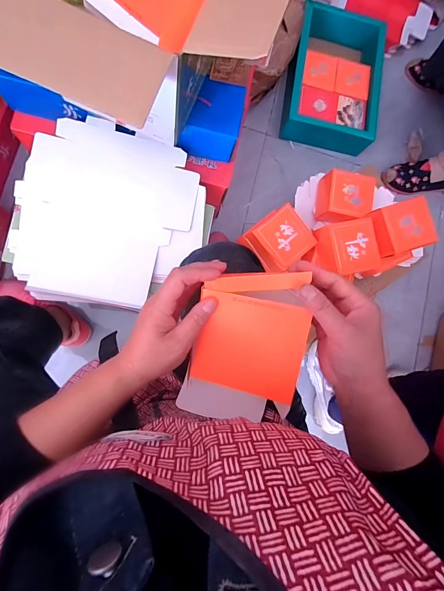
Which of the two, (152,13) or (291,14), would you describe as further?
(291,14)

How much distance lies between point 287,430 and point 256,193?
76.1 cm

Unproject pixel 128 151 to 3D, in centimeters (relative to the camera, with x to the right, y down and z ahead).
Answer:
(-18.9, -29.1, 59.5)

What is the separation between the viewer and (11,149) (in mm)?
732

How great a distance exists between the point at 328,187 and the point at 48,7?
1.929 feet

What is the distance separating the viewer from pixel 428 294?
0.965 meters

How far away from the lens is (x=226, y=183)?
2.170 ft

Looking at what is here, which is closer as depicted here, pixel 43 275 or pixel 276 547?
pixel 276 547

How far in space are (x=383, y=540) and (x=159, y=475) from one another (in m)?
0.121

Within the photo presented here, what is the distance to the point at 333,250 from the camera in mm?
626

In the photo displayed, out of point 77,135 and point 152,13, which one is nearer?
point 152,13

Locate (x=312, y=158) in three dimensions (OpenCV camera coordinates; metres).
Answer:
(0.269, -0.413, 0.915)

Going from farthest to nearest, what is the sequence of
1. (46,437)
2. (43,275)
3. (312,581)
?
(43,275) > (46,437) > (312,581)

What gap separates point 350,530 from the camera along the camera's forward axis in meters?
0.148

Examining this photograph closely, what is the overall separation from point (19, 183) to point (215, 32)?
43.4 centimetres

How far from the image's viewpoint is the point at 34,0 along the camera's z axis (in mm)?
328

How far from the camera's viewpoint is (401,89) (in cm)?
98.8

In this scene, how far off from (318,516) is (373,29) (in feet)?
4.013

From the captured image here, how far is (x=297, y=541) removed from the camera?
147mm

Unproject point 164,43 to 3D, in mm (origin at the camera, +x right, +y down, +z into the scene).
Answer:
(-86, -371, 436)

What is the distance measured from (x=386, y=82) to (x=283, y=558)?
1314 mm

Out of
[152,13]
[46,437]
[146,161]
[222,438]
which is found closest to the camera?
[222,438]

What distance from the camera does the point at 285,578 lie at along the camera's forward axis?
13.6cm
